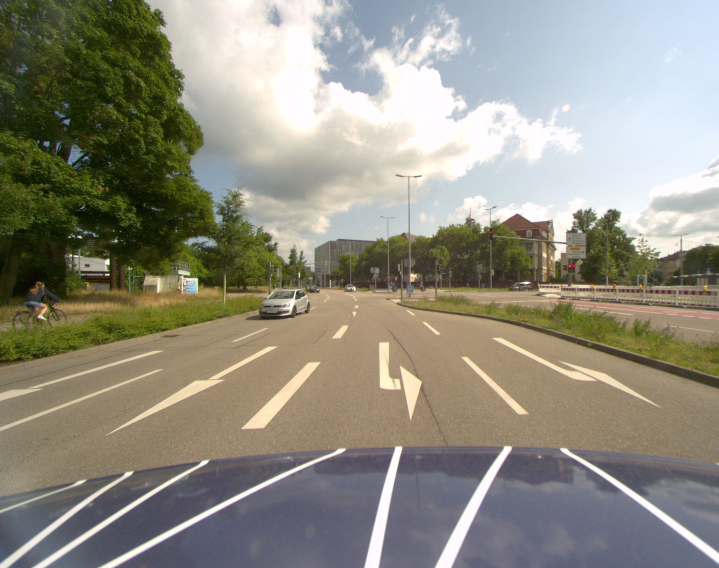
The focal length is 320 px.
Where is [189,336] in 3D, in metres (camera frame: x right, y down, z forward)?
(-5.96, 1.88, 12.43)

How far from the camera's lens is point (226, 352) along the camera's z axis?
8993 mm

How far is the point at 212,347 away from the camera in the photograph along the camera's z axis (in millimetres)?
9941

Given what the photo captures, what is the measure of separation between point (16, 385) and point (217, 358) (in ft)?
10.7

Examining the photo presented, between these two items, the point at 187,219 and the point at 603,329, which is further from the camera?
the point at 187,219

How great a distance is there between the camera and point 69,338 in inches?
362

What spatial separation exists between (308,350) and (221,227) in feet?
38.1

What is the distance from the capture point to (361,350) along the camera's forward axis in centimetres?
826

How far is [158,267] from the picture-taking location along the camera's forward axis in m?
23.8

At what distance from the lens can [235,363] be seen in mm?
7723

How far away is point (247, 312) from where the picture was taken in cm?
1899

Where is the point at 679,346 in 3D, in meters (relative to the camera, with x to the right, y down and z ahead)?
(7.45, 1.46, 6.59)

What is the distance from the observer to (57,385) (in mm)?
6742

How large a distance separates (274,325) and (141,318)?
4.58 meters

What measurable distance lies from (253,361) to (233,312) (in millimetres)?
10768

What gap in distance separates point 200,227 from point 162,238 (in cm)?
412

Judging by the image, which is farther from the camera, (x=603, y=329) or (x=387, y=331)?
(x=387, y=331)

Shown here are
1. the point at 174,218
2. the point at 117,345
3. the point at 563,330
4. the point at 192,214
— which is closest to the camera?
the point at 563,330

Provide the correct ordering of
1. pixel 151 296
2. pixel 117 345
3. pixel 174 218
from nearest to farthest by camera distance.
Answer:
pixel 117 345
pixel 174 218
pixel 151 296

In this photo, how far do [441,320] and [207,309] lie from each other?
10.7m

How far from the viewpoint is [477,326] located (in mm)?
11266

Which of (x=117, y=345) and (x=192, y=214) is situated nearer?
(x=117, y=345)

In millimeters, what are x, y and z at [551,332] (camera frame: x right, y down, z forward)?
(5691, 1416, 8829)
